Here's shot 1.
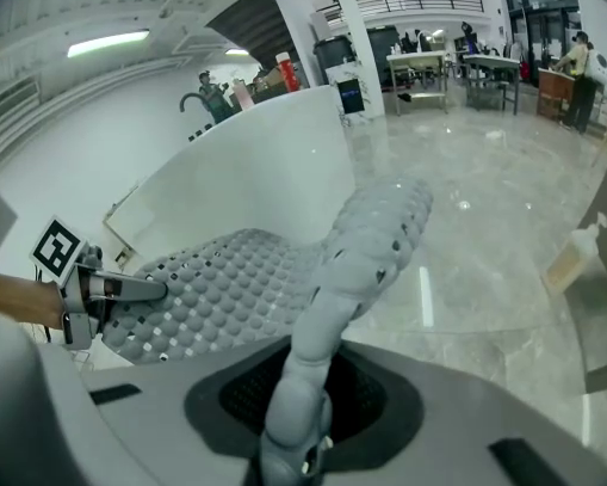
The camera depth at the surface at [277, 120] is three hundred twenty-one millimetres.
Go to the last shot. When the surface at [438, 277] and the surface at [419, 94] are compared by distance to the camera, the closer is the surface at [438, 277].
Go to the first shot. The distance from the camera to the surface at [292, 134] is three hundred seventy-six millimetres.
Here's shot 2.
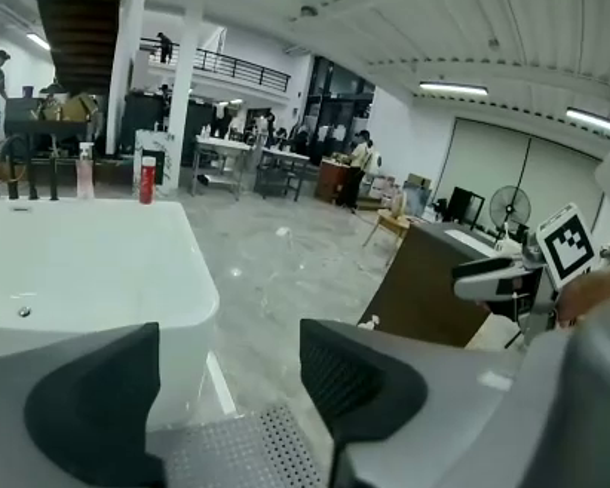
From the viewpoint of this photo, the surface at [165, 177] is two thousand two hundred twenty-eight millimetres away.
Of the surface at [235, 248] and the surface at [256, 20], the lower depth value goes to the surface at [235, 248].
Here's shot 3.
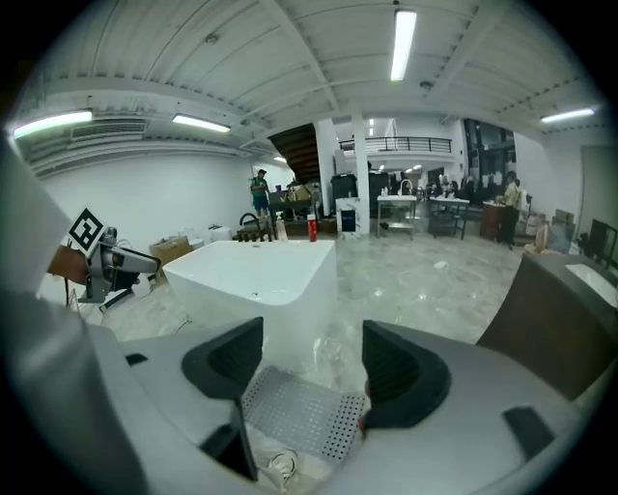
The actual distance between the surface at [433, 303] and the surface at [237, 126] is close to four thousand five hundred twenty-three millimetres.
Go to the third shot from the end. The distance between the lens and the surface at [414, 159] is one thousand fifty-four millimetres.
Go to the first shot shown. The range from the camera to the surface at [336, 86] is one thousand eight hundred sixty-five millimetres.
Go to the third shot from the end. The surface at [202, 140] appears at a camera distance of two hundred ninety-one millimetres.
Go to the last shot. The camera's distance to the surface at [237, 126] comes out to two thousand five hundred five millimetres.
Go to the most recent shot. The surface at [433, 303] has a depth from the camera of one thousand nineteen millimetres.
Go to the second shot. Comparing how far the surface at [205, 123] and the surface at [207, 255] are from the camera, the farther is the surface at [205, 123].
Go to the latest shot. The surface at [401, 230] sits three thousand one hundred sixteen millimetres from the camera.
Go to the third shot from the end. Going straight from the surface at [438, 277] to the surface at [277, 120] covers six hundred forty-two millimetres.
